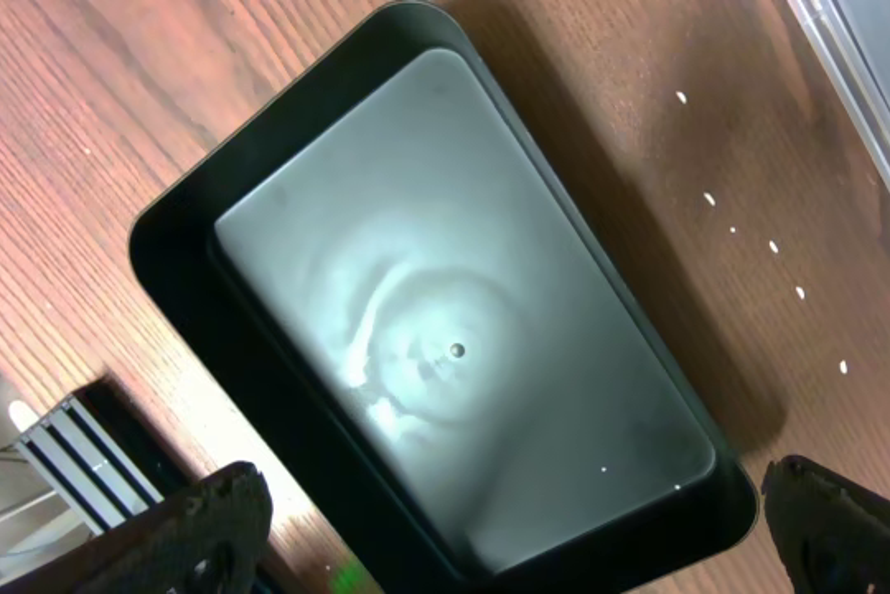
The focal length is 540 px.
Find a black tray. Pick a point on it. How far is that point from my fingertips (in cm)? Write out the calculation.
Where the fingertips would meet: at (506, 487), depth ≈ 9.5 cm
Black tray: at (177, 248), depth ≈ 26.5 cm
Ahead = object depth - fingertip depth = 26.5 - 9.5 = 17.0 cm
Right of the fingertips ≈ -16.6 cm
Down from the fingertips ≈ -5.9 cm
Straight-line distance = √(ahead² + right² + down²) = √(17.0² + (-16.6)² + (-5.9)²) = 24.5 cm
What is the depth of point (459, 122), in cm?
24.5
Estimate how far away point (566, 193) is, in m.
0.230
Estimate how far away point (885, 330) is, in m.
0.247
